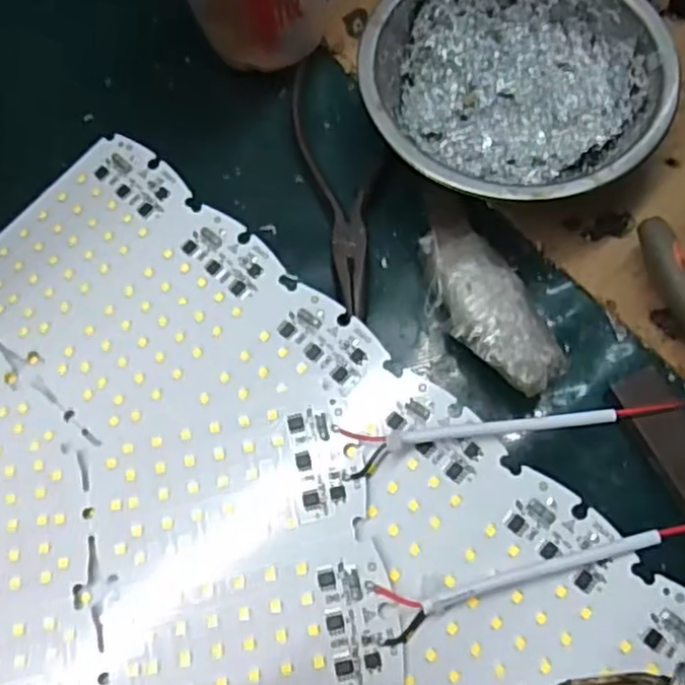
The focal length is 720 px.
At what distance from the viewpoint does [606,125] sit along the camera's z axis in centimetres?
30.6

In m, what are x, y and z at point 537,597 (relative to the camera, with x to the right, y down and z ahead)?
(0.060, 0.078, 0.219)

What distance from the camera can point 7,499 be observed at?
0.794ft

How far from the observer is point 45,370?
10.24 inches

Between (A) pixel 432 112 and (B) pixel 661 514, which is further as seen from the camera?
(A) pixel 432 112

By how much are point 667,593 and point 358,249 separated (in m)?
0.170

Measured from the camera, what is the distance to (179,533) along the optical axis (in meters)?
0.233

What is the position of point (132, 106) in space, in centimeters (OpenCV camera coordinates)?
(-10.1, -11.4, 34.6)

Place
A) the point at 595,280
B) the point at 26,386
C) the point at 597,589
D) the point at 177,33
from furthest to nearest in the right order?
the point at 177,33 → the point at 595,280 → the point at 26,386 → the point at 597,589

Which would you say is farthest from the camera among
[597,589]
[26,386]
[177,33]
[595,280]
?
[177,33]

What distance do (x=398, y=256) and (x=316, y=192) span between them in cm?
4.8

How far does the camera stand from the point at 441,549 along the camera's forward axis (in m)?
0.226

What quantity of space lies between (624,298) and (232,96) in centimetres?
20.5

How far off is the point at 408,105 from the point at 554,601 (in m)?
0.216

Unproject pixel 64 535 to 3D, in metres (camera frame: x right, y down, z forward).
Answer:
(-0.090, 0.063, 0.237)

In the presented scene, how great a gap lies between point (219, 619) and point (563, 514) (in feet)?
0.367

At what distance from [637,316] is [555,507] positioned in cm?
10.8

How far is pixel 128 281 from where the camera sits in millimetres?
266

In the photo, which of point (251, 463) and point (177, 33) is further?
point (177, 33)

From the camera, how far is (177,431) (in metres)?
0.244

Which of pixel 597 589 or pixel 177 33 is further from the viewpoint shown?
pixel 177 33

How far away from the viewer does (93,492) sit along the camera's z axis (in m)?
0.240

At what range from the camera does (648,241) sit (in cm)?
28.6
